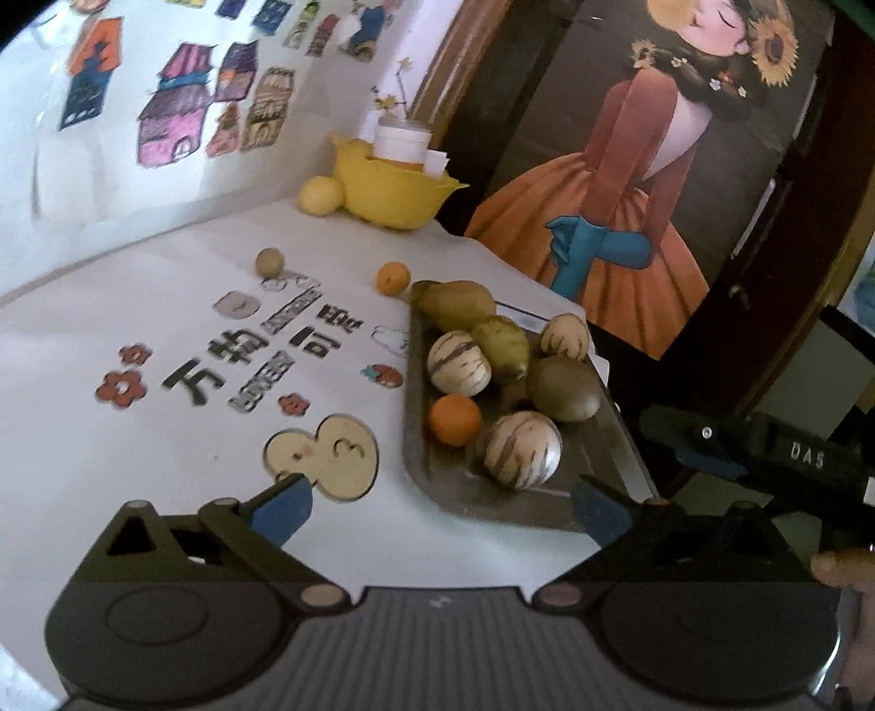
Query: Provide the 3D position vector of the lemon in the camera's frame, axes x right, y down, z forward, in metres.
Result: [-0.159, -0.246, 0.490]
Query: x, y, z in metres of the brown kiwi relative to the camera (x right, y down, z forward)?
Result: [0.099, 0.008, 0.315]
